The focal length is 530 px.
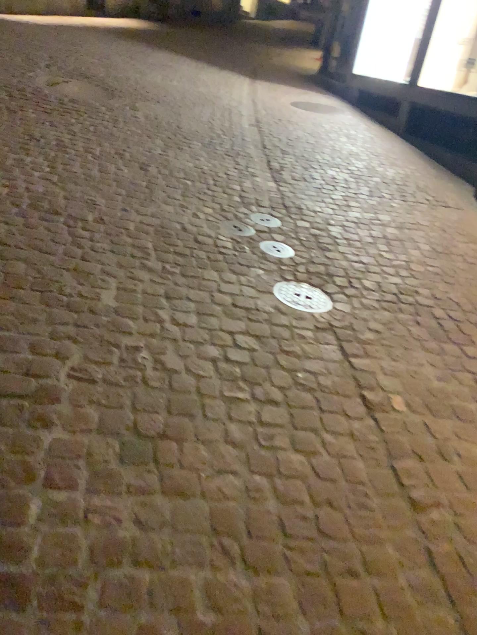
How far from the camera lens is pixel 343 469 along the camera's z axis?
167cm

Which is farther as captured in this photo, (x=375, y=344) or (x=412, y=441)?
(x=375, y=344)

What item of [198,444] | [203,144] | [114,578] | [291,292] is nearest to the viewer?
[114,578]

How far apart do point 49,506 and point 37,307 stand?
90cm

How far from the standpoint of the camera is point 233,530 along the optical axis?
1.40 meters

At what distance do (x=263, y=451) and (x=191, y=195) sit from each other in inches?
84.2

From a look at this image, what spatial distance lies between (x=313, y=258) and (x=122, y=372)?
1565 mm

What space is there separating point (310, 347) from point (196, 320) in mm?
497

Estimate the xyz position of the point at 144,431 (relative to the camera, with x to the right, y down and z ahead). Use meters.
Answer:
(-0.29, 0.37, 1.62)

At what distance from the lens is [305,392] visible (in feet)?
6.44

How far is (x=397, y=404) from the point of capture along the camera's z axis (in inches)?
79.1

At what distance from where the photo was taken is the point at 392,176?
497cm

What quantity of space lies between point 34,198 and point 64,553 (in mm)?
2084

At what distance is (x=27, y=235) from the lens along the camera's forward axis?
248 cm

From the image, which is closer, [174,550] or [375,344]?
[174,550]

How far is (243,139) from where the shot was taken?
4.98m

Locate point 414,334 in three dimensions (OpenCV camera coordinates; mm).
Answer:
(843, 115, 2502)

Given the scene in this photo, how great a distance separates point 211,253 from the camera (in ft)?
9.14

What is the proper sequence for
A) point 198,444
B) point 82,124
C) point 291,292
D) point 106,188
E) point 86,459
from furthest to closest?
point 82,124, point 106,188, point 291,292, point 198,444, point 86,459

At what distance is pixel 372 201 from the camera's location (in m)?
4.17

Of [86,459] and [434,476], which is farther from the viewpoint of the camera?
[434,476]

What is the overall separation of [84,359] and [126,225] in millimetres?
1145

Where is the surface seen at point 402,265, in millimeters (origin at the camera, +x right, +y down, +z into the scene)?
(997, -274, 3182)
